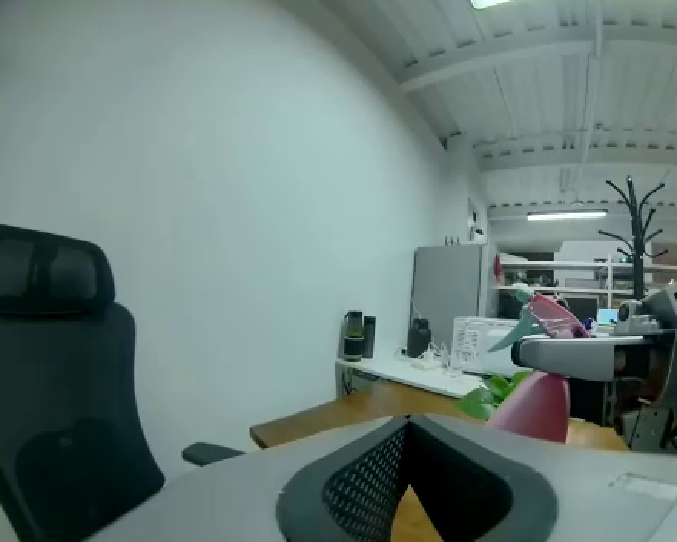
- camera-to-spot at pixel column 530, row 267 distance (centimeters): 309
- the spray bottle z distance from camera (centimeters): 11
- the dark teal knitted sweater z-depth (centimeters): No dark teal knitted sweater in view
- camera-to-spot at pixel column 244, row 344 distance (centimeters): 82
